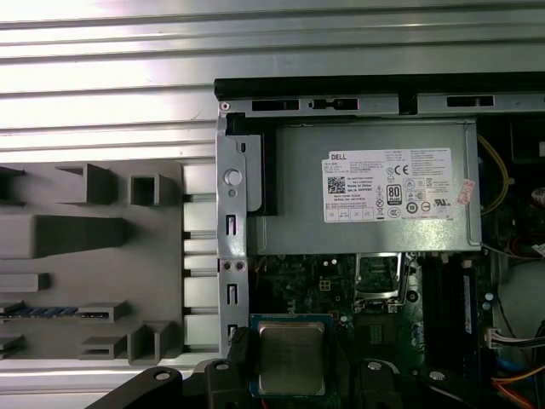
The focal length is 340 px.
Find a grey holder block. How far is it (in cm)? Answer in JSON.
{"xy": [29, 236], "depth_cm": 21.4}
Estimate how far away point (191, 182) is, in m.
0.361
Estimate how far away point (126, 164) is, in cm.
36.0
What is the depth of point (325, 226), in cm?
20.0
